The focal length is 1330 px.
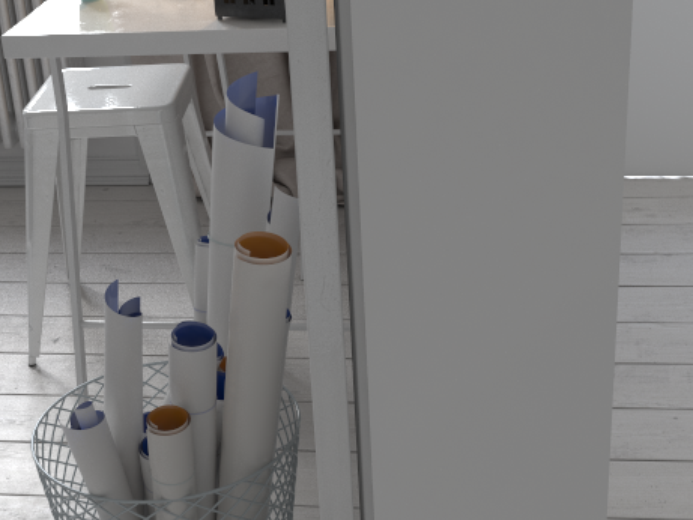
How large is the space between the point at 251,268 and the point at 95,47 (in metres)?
0.70

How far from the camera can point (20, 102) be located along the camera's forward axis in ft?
11.5

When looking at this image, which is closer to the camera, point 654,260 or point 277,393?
point 277,393

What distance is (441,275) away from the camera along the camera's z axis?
1.20 m

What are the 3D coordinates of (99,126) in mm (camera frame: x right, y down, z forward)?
(-477, -257, 2573)

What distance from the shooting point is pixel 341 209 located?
344 cm

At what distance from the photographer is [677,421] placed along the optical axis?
2432 mm

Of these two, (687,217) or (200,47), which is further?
(687,217)

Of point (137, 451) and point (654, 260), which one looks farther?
point (654, 260)

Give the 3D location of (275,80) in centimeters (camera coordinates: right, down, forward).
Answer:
(-18, -45, 336)

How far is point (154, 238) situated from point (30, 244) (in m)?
0.69

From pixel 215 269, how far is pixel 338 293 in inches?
23.8

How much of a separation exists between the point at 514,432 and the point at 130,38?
43.1 inches

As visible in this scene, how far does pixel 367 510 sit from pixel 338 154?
85.2 inches

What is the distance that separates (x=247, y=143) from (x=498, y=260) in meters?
0.65

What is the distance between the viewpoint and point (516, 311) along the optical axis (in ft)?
3.96

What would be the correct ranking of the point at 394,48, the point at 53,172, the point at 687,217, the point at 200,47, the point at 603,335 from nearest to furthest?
the point at 394,48
the point at 603,335
the point at 200,47
the point at 53,172
the point at 687,217

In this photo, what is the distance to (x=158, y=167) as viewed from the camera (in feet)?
8.51

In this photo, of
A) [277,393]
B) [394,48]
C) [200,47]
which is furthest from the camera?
[200,47]

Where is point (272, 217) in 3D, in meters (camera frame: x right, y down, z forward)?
(-0.10, -0.05, 1.72)

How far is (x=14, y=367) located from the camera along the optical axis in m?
2.74

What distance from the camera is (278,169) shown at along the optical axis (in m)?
3.41

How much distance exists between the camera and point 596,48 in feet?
3.61
